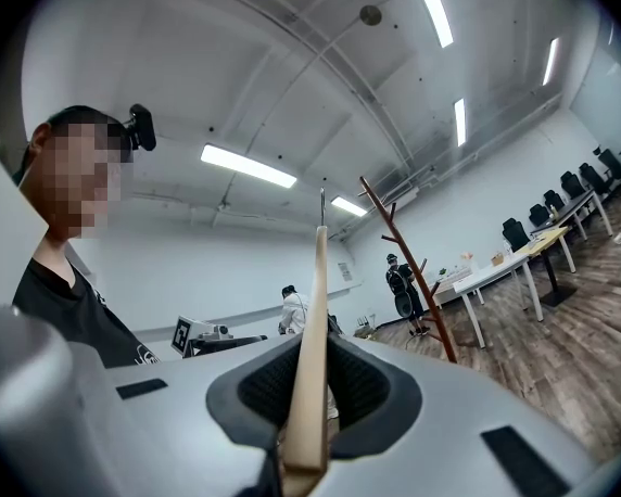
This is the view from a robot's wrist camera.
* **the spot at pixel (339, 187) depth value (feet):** 11.1
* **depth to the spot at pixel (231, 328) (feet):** 7.0
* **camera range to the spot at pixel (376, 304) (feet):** 14.5
